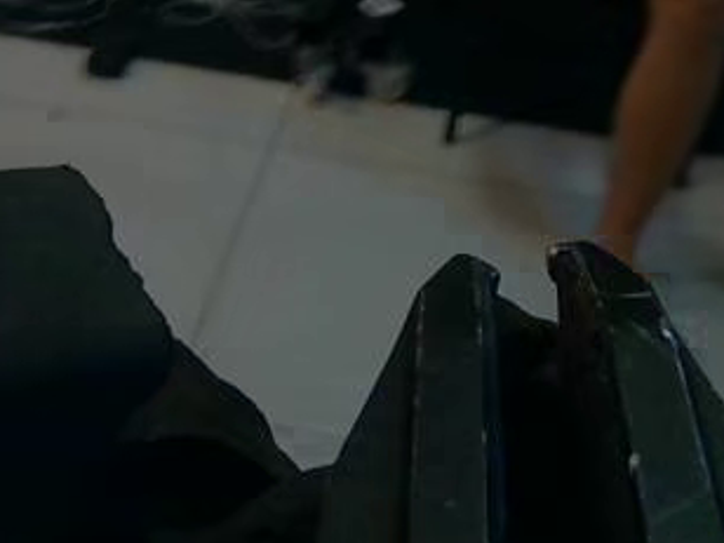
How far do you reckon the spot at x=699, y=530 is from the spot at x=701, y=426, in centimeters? 1.1 centimeters
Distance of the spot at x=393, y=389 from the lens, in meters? 0.086 meters
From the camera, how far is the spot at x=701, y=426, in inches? 2.9 inches
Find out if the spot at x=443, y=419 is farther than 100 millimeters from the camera nope
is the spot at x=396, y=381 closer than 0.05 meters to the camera nope
